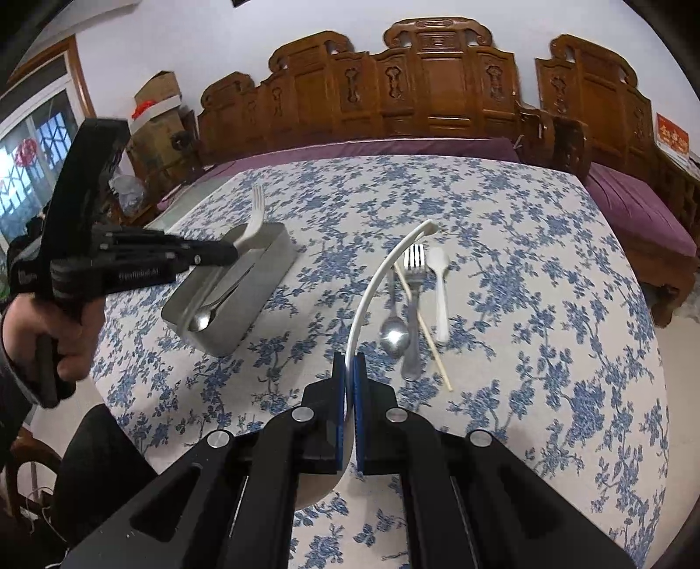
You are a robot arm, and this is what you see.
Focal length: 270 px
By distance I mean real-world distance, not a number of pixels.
<question>what is distance between pixel 442,408 and pixel 311,94</question>
<answer>Around 155.3 centimeters, point to point.</answer>
<question>I need to know which of pixel 442,408 and pixel 133,197 is farther from the camera.</question>
<answer>Pixel 133,197.</answer>
<question>Pixel 432,363 or pixel 311,94, farther from camera?</question>
<answer>Pixel 311,94 sits farther back.</answer>
<question>camera distance: pixel 147,176 less than pixel 472,452?</question>
<answer>no</answer>
<question>Camera distance of pixel 316,69?</question>
<answer>106.0 centimeters.</answer>
<question>how far apart pixel 432,363 and pixel 316,69</question>
<answer>They're about 153.6 centimeters apart.</answer>
<question>I'm wondering how far pixel 147,176 is from pixel 133,197.</question>
<answer>The distance is about 18.5 centimeters.</answer>
